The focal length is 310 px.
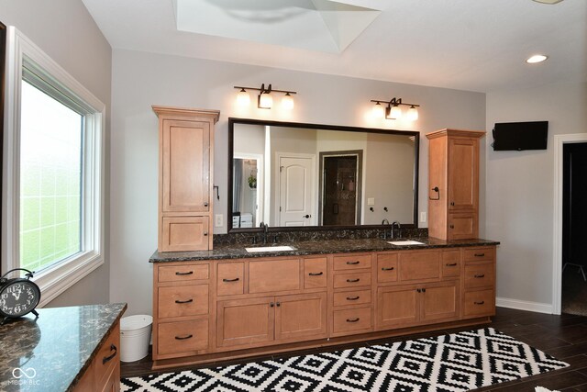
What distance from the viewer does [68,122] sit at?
2184 millimetres

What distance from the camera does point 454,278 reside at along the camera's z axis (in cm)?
318

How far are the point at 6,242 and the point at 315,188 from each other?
2435 mm

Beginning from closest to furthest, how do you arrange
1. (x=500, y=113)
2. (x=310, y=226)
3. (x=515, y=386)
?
1. (x=515, y=386)
2. (x=310, y=226)
3. (x=500, y=113)

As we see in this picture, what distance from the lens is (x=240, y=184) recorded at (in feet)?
10.0

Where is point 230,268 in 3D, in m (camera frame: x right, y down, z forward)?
(-0.51, 0.59, 2.54)

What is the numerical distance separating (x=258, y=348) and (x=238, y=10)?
2806 millimetres

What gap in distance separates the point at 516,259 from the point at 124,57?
483cm

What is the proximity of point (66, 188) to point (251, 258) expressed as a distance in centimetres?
142

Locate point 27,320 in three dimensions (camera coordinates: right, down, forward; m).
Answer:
(-1.03, 0.49, 1.21)

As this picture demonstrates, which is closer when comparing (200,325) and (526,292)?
(200,325)

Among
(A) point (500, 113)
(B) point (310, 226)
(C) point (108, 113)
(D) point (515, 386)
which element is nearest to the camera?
(D) point (515, 386)

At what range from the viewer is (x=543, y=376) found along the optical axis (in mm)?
2365

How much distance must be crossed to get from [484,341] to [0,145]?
12.3 feet

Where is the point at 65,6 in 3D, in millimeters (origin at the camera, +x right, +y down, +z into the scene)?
(-1367, -1133, 1869)

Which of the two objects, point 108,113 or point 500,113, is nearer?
point 108,113

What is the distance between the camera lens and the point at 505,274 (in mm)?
3881

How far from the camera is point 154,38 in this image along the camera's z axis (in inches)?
103

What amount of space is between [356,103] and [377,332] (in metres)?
2.39

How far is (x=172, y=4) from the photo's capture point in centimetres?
215

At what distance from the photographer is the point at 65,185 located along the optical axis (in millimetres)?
2146

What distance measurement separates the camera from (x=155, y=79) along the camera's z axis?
2.88 m
